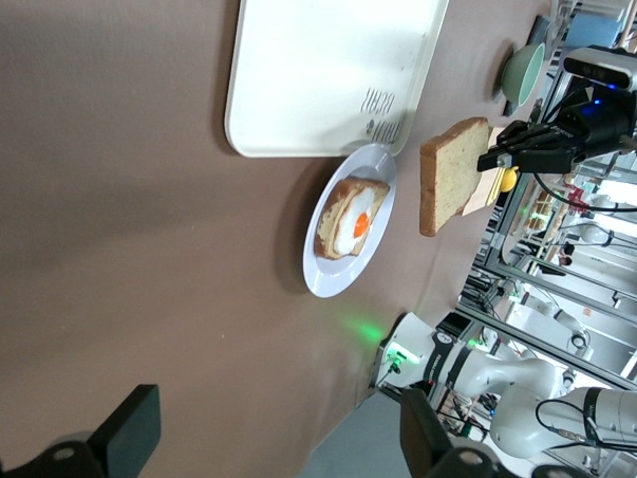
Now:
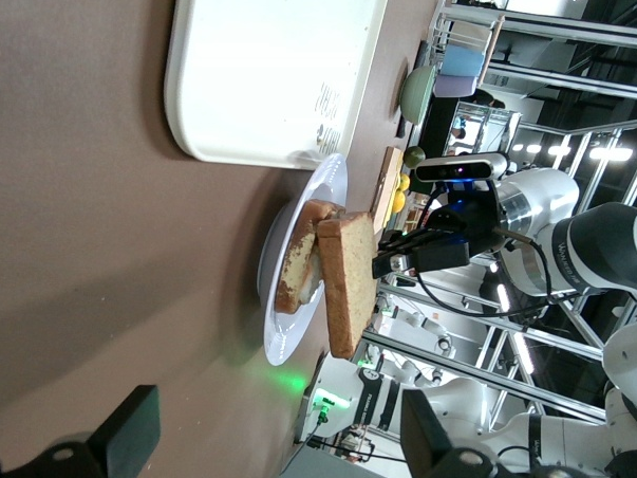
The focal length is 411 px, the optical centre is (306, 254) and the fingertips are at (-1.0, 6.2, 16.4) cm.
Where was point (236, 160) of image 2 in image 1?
[278, 154]
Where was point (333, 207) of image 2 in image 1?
[366, 184]
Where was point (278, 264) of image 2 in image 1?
[315, 223]
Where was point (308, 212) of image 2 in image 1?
[339, 187]
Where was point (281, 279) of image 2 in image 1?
[316, 232]
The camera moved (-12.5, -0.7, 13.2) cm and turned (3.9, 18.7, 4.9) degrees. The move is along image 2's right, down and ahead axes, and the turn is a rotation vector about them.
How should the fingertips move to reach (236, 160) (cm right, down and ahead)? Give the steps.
Same point in image 1: (278, 154)
Lens distortion: small
Corrected for the turn = (278, 154) rotated by (-3.9, -18.7, -4.9) degrees = (128, 185)
Shift in x = 128 - 236 = -108 px
Pixels from centre = 128 - 306 = -178 px
Depth = (focal length × move right - pixels from centre × move ahead) / shift = (411 × (-12.5) - (-178) × 13.2) / (-108) = (-5137.5 - (-2349.6)) / (-108) = -2787.9 / (-108) = 25.8 cm
Right of the camera = (x - centre x) × depth / focal length = (236 - 306) × 25.8 / 411 = -4.4 cm
Down from the camera = (y - centre y) × depth / focal length = (160 - 254) × 25.8 / 411 = -5.9 cm
From the fingertips = (right, down, depth) - fingertips = (-4.4, -5.9, 25.8) - (-1.0, 6.2, 16.4) = (-3.4, -12.1, 9.4) cm
Between the fingers? no
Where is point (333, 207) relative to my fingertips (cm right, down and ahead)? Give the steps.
Same point in image 1: (366, 184)
Lens distortion: small
Corrected for the turn = (366, 184) rotated by (-3.9, -18.7, -4.9) degrees = (226, 213)
Shift in x = 226 - 333 = -107 px
Pixels from centre = 226 - 306 = -80 px
Depth = (focal length × move right - pixels from centre × move ahead) / shift = (411 × (-12.5) - (-80) × 13.2) / (-107) = (-5137.5 - (-1056)) / (-107) = -4081.5 / (-107) = 38.1 cm
Right of the camera = (x - centre x) × depth / focal length = (333 - 306) × 38.1 / 411 = 2.5 cm
Down from the camera = (y - centre y) × depth / focal length = (207 - 254) × 38.1 / 411 = -4.4 cm
From the fingertips = (right, down, depth) - fingertips = (2.5, -4.4, 38.1) - (-1.0, 6.2, 16.4) = (3.5, -10.6, 21.7) cm
Between the fingers? no
